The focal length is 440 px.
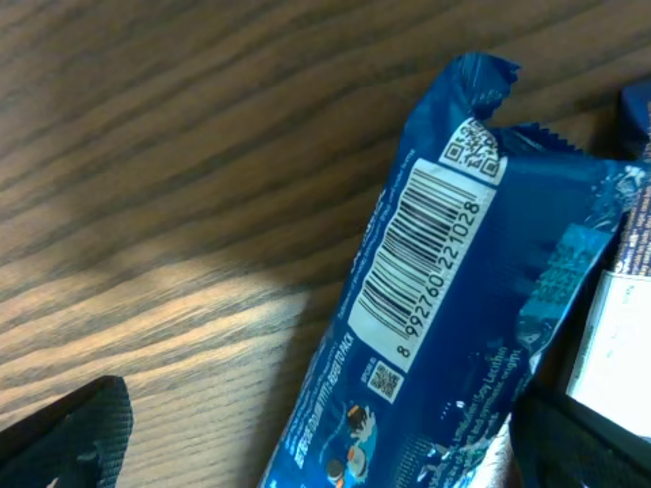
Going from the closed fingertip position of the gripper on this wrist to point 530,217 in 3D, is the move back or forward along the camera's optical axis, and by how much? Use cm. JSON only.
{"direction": "back", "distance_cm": 2.0}

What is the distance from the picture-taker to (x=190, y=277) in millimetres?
126

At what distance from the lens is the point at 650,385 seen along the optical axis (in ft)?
0.35

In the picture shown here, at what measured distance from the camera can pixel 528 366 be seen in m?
0.08

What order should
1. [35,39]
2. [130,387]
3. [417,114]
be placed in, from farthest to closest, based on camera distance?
[130,387]
[35,39]
[417,114]

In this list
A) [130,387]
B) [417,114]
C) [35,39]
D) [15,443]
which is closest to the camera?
[15,443]

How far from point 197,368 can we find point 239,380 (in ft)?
0.04

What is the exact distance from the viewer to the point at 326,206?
0.12 metres

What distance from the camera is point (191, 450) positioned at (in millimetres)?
141

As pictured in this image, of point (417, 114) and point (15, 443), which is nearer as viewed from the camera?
point (15, 443)

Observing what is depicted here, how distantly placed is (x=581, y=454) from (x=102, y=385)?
0.09 meters

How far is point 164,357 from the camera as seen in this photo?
0.436 ft

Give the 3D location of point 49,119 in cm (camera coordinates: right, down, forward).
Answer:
(-7.5, -3.4, 11.8)

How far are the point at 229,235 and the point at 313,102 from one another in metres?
0.04

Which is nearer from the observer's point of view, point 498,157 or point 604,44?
point 498,157

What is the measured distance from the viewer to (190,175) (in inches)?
4.65

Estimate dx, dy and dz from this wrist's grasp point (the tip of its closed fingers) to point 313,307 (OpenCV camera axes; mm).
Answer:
(0, -16, 30)

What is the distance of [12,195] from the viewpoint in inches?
4.87

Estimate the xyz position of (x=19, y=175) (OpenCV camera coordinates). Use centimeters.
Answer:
(-8.7, -1.9, 12.2)

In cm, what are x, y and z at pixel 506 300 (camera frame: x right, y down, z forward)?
(3.2, 1.0, 7.8)

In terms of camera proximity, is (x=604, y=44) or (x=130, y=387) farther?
(x=130, y=387)

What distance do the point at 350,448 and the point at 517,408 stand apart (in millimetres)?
37

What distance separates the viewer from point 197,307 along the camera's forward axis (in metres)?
0.13

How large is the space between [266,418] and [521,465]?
0.245ft

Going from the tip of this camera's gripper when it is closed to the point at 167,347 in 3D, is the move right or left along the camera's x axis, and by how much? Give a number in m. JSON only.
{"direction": "left", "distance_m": 0.045}

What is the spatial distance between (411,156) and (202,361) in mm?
88

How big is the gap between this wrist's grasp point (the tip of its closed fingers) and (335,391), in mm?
5
